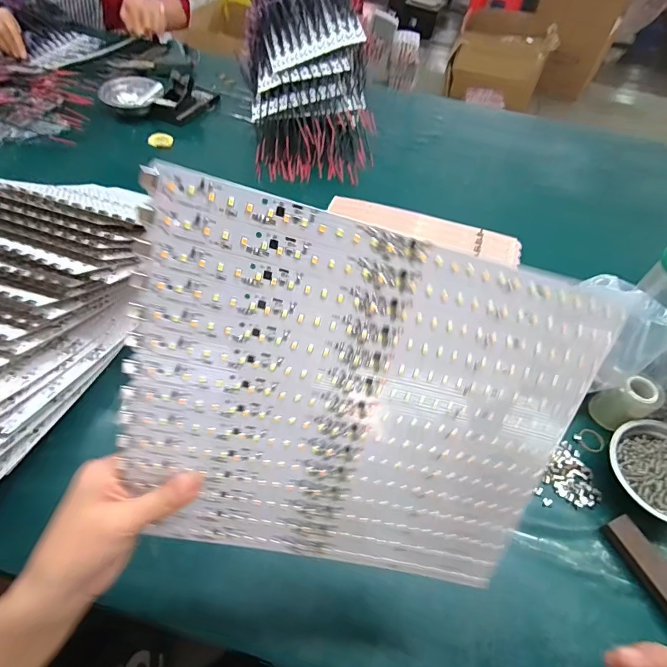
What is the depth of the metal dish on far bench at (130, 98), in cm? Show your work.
Opposite edges: (97, 95), (163, 95)
Real span ≈ 14.9 cm
Span in pixels = 163 − 97 = 66 px
Focal length ≈ 400 px
Distance = focal length × real span / span in pixels = 400 × 14.9 / 66 = 90.3 cm
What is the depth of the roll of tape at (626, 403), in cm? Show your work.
Opposite edges: (591, 419), (659, 387)
Real span ≈ 9.9 cm
Span in pixels = √((659 − 591)² + (419 − 387)²) = 75 px
Distance = focal length × real span / span in pixels = 400 × 9.9 / 75 = 52.8 cm
